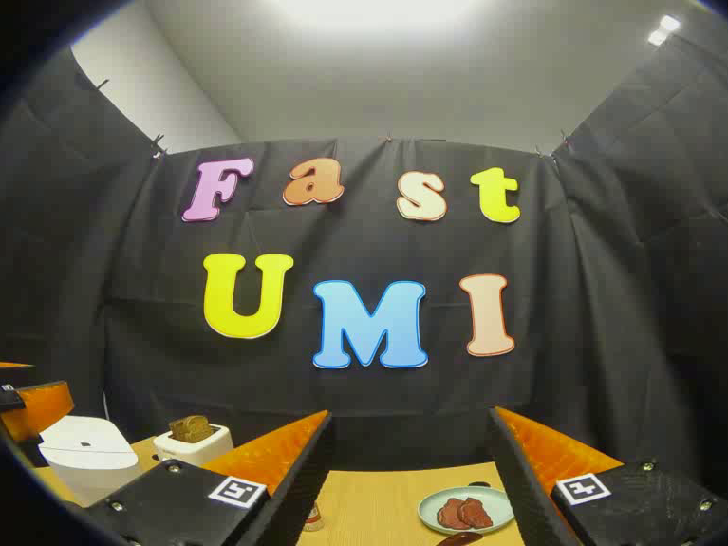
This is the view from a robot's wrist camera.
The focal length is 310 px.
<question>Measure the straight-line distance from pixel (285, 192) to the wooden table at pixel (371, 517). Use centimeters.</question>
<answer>118.0 centimeters</answer>
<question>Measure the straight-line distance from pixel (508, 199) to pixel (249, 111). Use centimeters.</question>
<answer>270.3 centimeters</answer>
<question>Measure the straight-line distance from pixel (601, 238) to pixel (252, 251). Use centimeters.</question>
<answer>122.3 centimeters</answer>
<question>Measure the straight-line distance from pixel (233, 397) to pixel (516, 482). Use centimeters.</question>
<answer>102.4 centimeters</answer>
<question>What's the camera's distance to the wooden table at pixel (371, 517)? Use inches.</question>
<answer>17.6 inches</answer>
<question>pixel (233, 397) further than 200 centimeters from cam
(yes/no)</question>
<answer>no</answer>
